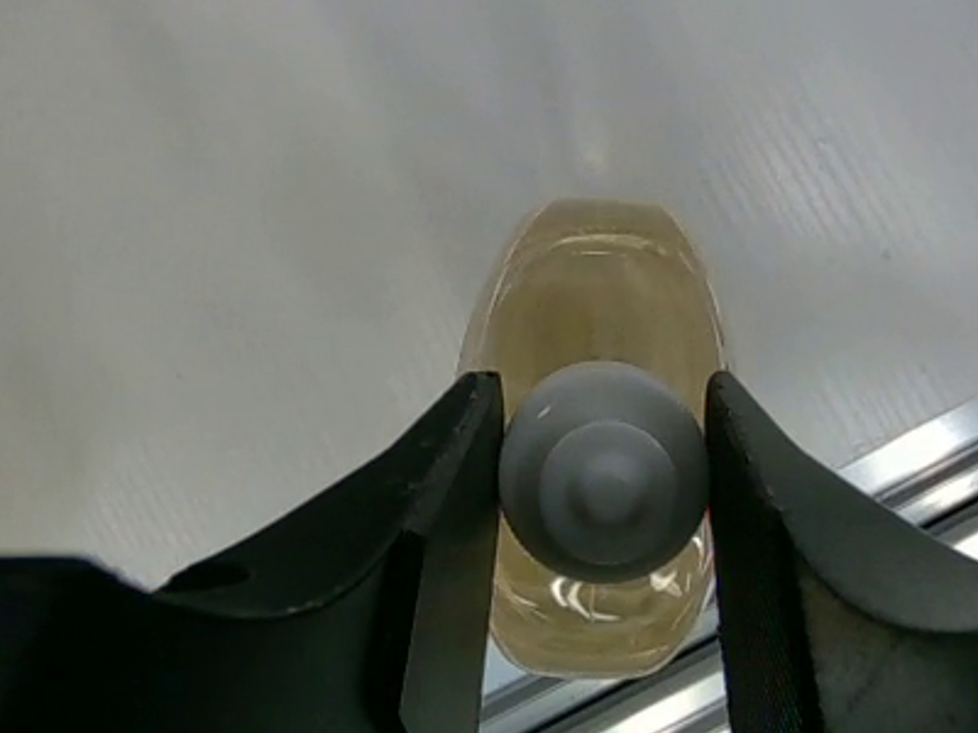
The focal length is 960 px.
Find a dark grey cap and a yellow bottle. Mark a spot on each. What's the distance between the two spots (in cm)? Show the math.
Dark grey cap: pixel (605, 470), depth ≈ 13.0 cm
Yellow bottle: pixel (597, 279), depth ≈ 18.1 cm
Gap across the image ≈ 2.6 cm
Depth gap = 18.1 − 13.0 = 5.1 cm
Straight-line distance = √(gap across the image² + depth gap²) = √(2.6² + 5.1²) = 5.7 cm
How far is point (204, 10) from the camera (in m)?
0.324
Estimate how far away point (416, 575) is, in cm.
7.9
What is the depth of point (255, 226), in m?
0.323
